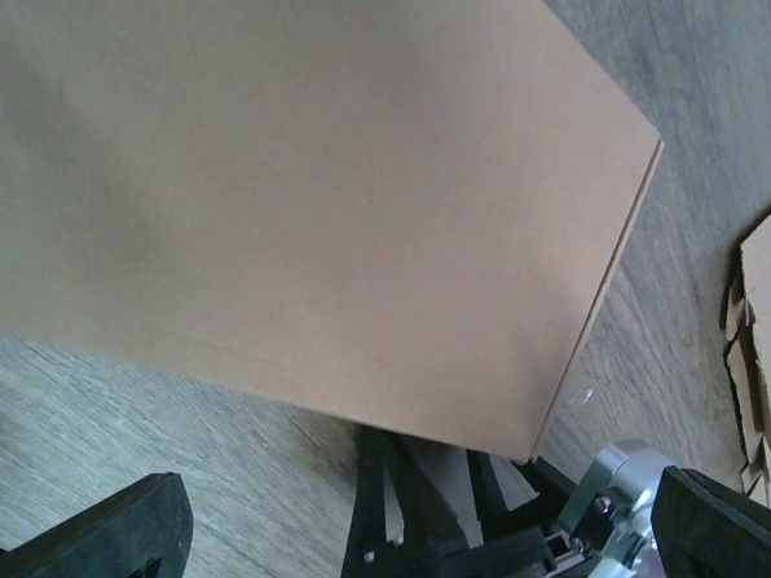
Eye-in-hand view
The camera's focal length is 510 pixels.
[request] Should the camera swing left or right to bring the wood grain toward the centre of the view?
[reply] right
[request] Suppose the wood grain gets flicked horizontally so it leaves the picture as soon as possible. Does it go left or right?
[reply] right
